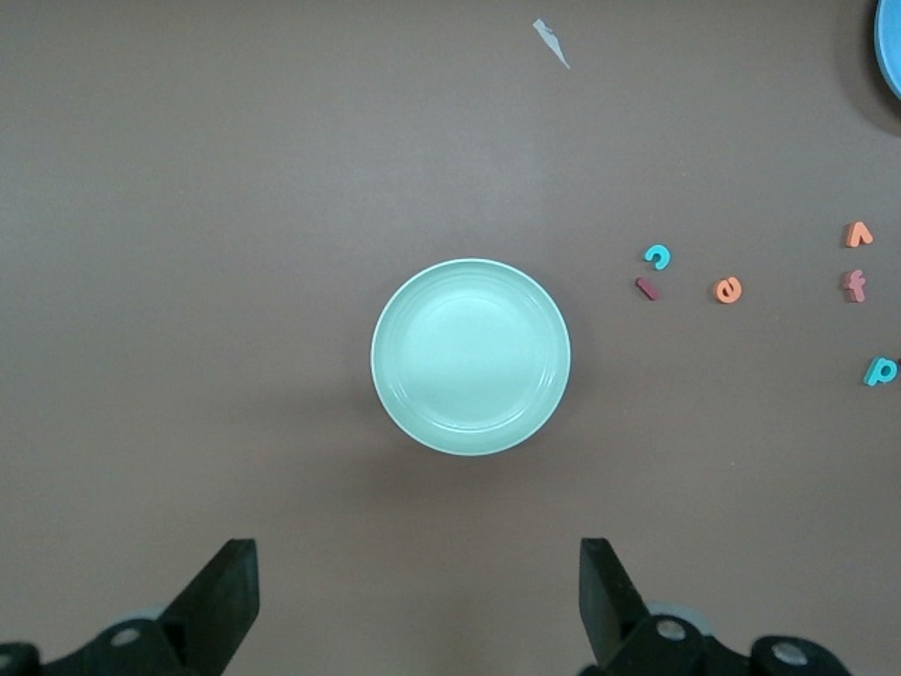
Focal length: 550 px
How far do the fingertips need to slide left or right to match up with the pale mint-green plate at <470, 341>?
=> right by 2.6 cm
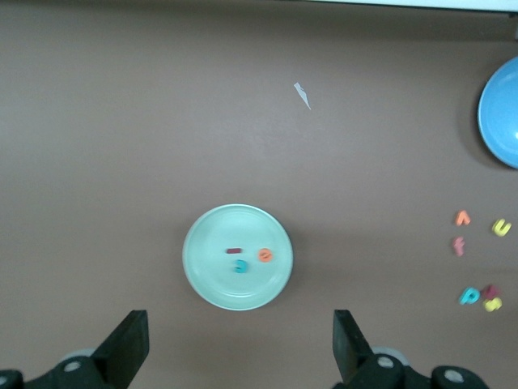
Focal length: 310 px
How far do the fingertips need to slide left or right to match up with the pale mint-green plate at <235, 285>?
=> left by 4.0 cm
